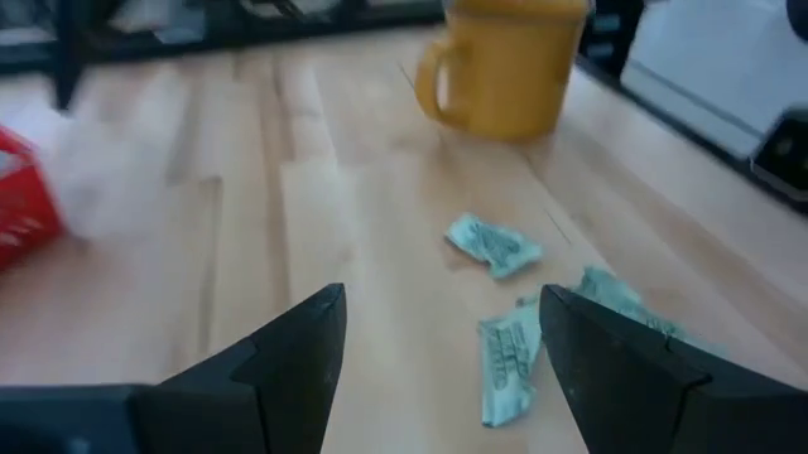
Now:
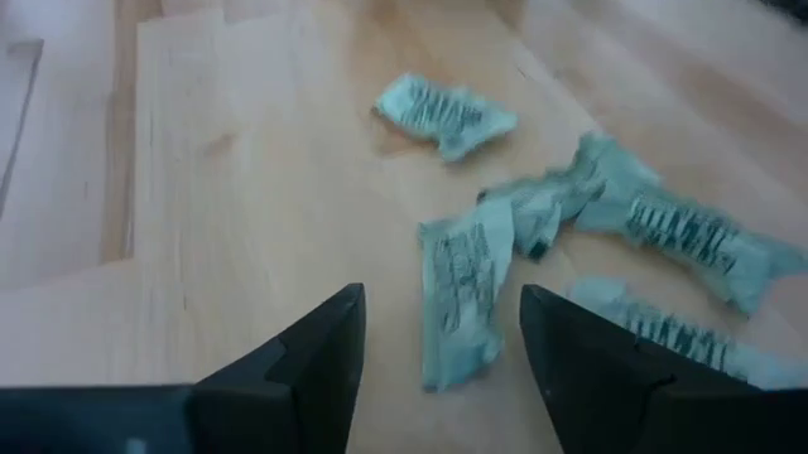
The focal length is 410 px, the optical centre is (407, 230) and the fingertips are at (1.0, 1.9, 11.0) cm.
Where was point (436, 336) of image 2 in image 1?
[491, 391]
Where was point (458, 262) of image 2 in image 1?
[505, 346]
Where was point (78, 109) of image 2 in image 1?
[248, 228]
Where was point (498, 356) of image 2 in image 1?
[530, 404]
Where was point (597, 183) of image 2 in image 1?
[596, 298]
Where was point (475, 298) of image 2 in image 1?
[516, 369]
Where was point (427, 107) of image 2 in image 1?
[482, 238]
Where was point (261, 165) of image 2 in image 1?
[371, 271]
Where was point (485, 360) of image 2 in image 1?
[523, 406]
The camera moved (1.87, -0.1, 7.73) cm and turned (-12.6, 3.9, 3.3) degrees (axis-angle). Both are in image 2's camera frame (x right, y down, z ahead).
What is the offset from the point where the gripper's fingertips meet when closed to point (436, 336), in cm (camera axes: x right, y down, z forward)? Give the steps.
Same point in image 1: (491, 391)
Lens distortion: small
Corrected for the turn = (491, 391) rotated by (12.6, -3.9, -3.3) degrees = (464, 289)
Parallax in y = 289 − 336 = -47 px
Pixels from centre = 289 − 230 = 59 px
Depth = (focal length × move down − pixels from centre × move ahead) ÷ parallax = (410 × (-0.1) − 59 × 7.73) ÷ (-47) = (-41 − 456.07) ÷ (-47) = -497.07 ÷ (-47) = 10.6 cm
Right of the camera = (x − centre x) × depth ÷ focal length = (436 − 407) × 10.6 ÷ 410 = 0.7 cm
Down from the camera = (y − centre y) × depth ÷ focal length = (336 − 230) × 10.6 ÷ 410 = 2.7 cm
From the fingertips = (right, down, depth) − fingertips = (0.7, 2.7, 10.6) − (1.0, 1.9, 11.0) = (-0.3, 0.8, -0.4) cm
Would closing now pinch that exact spot? yes
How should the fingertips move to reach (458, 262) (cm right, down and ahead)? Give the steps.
Same point in image 1: (505, 346)
Lens distortion: small
Corrected for the turn = (505, 346) rotated by (12.6, -3.9, -3.3) degrees = (477, 247)
Parallax in x = 477 − 458 = 19 px
Pixels from centre = 477 − 407 = 70 px
Depth = (focal length × move right − pixels from centre × move ahead) ÷ parallax = (410 × 1.87 − 70 × 7.73) ÷ 19 = (766.7 − 541.1) ÷ 19 = 225.6 ÷ 19 = 11.9 cm
Right of the camera = (x − centre x) × depth ÷ focal length = (458 − 407) × 11.9 ÷ 410 = 1.5 cm
Down from the camera = (y − centre y) × depth ÷ focal length = (262 − 230) × 11.9 ÷ 410 = 0.9 cm
From the fingertips = (right, down, depth) − fingertips = (1.5, 0.9, 11.9) − (1.0, 1.9, 11.0) = (0.5, -1.0, 0.9) cm
Would closing now pinch that exact spot? maybe
